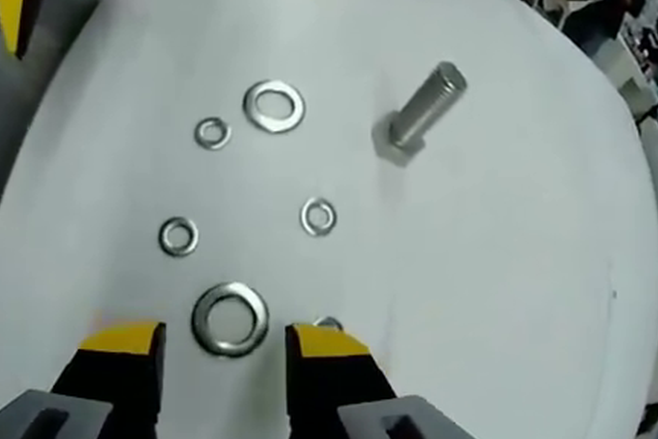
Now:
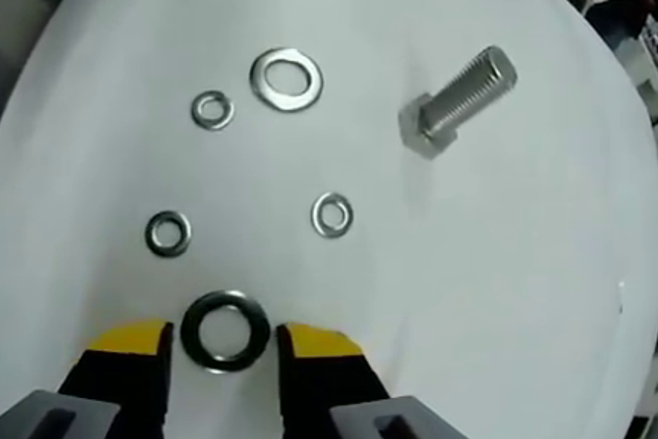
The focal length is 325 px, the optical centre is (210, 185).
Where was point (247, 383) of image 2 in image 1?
[251, 371]
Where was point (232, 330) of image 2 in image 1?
[237, 319]
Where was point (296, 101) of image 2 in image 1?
[283, 124]
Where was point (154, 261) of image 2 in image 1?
[166, 260]
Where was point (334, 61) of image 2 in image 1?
[315, 90]
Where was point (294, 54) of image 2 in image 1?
[280, 84]
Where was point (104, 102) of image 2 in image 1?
[118, 128]
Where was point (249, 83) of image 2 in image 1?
[242, 109]
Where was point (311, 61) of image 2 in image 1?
[294, 90]
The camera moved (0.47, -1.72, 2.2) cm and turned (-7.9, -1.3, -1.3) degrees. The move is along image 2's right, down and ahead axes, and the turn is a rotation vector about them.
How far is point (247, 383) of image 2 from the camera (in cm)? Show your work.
Match in image 1: (251, 371)
Lens distortion: too large to triangulate
Estimated depth ≈ 11.6 cm
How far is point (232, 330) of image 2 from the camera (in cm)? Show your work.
Match in image 1: (237, 319)
Lens distortion: too large to triangulate
Estimated depth ≈ 12.2 cm
